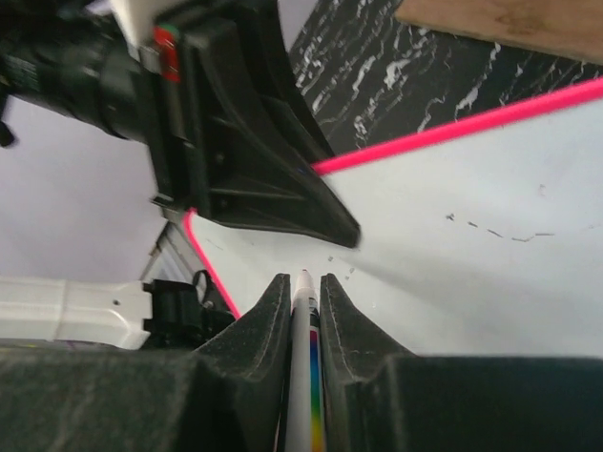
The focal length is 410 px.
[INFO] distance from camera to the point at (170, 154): 7.7 in
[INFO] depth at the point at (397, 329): 9.0 in
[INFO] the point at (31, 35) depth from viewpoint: 8.1 in
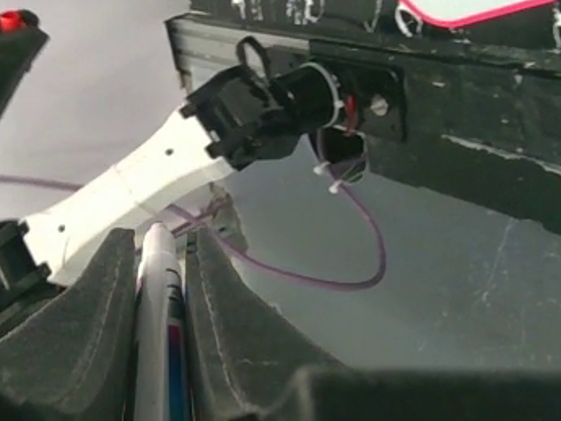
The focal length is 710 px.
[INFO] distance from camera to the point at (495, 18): 20.3 in
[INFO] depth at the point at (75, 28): 33.6 in
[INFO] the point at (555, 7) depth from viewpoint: 18.8 in
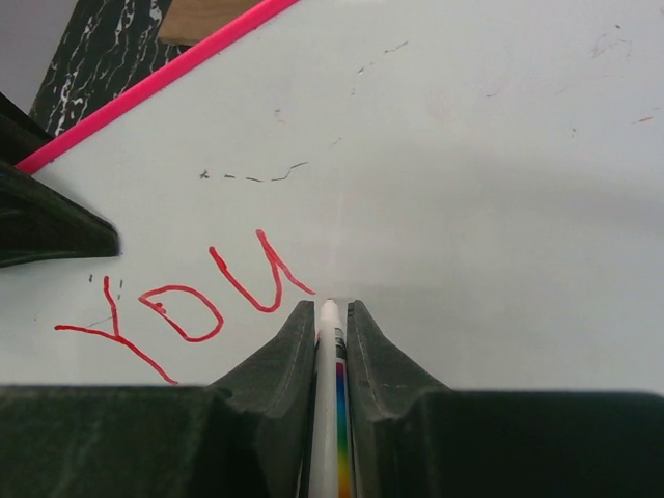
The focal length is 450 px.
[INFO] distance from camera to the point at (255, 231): 7.6 in
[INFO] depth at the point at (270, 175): 7.2 in
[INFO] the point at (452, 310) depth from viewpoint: 7.9 in
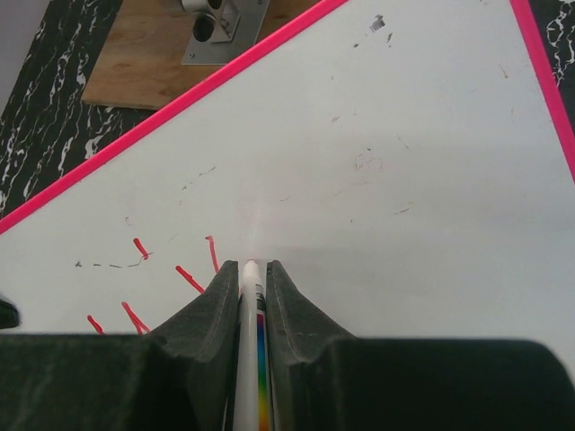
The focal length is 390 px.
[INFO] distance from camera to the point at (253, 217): 7.5 in
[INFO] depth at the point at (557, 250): 7.7 in
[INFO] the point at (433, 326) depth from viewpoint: 8.2 in
